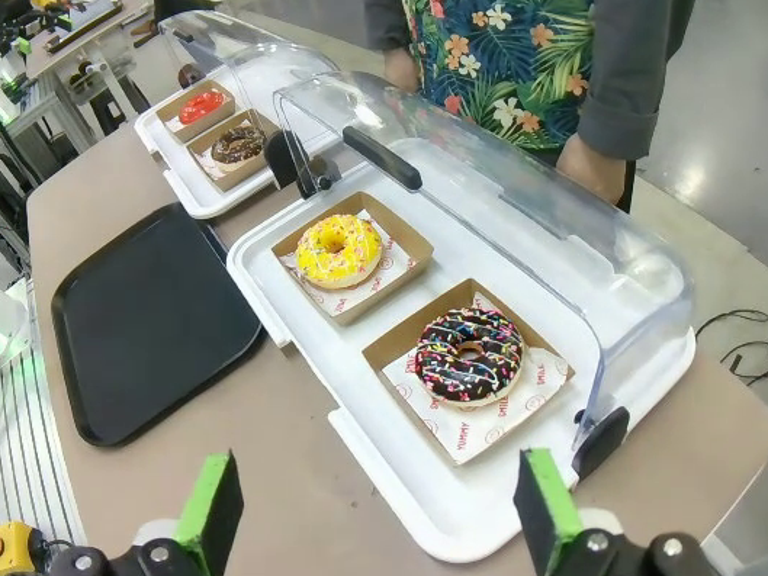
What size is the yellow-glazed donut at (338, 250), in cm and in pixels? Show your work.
Physical size: about 9.3 cm
Edges: (296, 251), (381, 251)
Apparent size = 381 - 296 = 85 px
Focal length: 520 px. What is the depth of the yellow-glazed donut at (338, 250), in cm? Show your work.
Depth = focal length * physical size / apparent size = 520 * 9.3 / 85 = 56.9 cm
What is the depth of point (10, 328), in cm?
89.7
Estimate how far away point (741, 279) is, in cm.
129.0
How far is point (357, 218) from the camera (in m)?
0.609
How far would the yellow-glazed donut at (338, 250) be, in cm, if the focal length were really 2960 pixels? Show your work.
Depth = focal length * physical size / apparent size = 2960 * 9.3 / 85 = 323.9 cm
